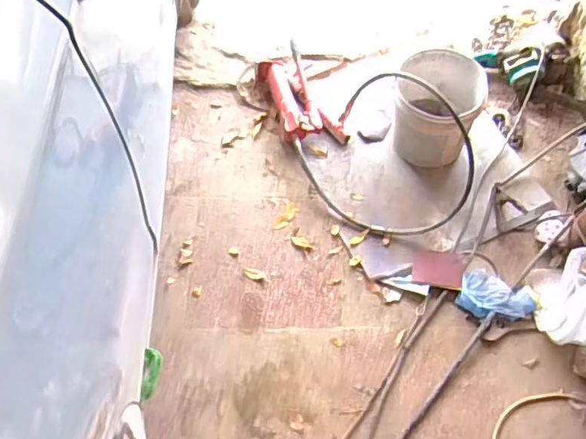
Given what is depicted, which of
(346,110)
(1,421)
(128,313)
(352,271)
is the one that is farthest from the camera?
(346,110)

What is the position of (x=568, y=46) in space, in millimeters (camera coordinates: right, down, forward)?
(926, -582, 1845)

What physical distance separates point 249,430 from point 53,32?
3.151 feet

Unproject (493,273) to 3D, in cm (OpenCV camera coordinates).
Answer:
(56.0, 15.2, 155.3)

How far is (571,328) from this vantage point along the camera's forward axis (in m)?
1.37

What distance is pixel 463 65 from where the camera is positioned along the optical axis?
1.64 m

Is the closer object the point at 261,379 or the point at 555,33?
the point at 261,379

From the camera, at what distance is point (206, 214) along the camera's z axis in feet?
5.47

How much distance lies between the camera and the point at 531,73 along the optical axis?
5.945 ft

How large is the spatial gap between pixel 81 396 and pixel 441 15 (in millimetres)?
1876

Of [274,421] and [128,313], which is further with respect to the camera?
[274,421]

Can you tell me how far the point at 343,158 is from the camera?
1.76m

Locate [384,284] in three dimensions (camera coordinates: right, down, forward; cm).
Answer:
(25.3, 17.8, 154.9)

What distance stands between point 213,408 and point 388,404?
0.43m

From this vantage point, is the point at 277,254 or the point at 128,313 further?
the point at 277,254

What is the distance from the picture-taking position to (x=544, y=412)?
1378 mm

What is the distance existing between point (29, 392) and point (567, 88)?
186.9cm

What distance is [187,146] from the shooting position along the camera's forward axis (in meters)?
1.77

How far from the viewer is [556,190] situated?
68.94 inches

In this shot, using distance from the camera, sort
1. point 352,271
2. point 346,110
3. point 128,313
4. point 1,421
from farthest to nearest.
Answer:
1. point 346,110
2. point 352,271
3. point 128,313
4. point 1,421

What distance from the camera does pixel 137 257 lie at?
103.3 cm

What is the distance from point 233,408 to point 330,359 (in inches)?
10.48

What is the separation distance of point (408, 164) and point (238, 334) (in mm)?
747
